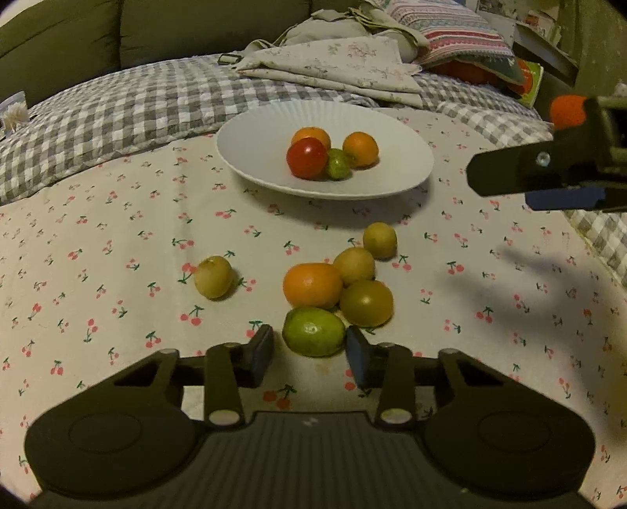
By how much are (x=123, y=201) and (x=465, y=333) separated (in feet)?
1.069

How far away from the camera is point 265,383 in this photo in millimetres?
150

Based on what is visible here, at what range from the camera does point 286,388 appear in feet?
0.490

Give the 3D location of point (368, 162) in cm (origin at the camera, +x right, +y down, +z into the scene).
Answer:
(5.9, -10.1, 27.7)

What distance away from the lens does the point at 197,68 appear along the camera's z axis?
0.452 meters

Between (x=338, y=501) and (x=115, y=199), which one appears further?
(x=115, y=199)

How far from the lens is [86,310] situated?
17.0 centimetres

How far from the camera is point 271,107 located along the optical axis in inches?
12.42

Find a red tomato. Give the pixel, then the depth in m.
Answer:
(307, 157), 0.246 m

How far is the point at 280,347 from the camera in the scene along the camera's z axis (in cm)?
16.6

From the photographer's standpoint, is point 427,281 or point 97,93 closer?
point 427,281

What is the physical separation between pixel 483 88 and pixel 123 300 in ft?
2.736

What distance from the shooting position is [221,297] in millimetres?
188

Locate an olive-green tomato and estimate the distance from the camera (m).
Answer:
(365, 302), 0.168 m

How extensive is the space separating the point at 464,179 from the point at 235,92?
12.67 inches

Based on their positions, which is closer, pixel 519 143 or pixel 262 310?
pixel 262 310

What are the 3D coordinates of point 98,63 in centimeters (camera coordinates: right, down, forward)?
(-61.2, -58.0, 52.4)

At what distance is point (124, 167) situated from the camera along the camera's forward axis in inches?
11.37

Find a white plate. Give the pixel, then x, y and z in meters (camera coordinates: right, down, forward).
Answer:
(251,157), at (-0.056, -0.103, 0.266)

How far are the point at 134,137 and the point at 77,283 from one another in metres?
0.215
